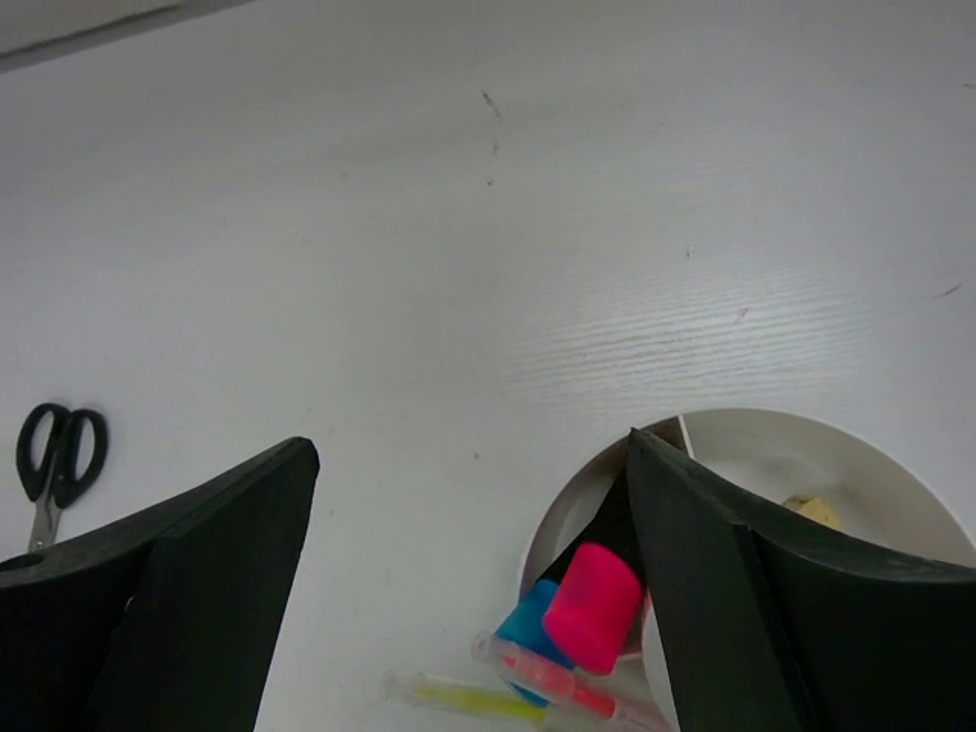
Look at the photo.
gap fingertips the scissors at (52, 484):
35 cm
